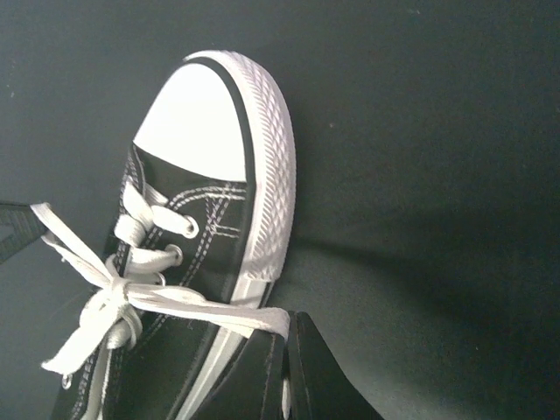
From the camera's viewpoint, the farther of the spot at x=110, y=101 and the spot at x=511, y=271 is the spot at x=110, y=101.
From the lens, the spot at x=359, y=320 is about 132 mm away.
The camera sees the spot at x=423, y=36 at a depth of 137 mm.
The estimated depth of the spot at x=92, y=336 from the camera is 124 mm.
From the viewpoint of this photo, the spot at x=381, y=364 is 126 mm away.
The depth of the spot at x=118, y=381 is 137 mm.
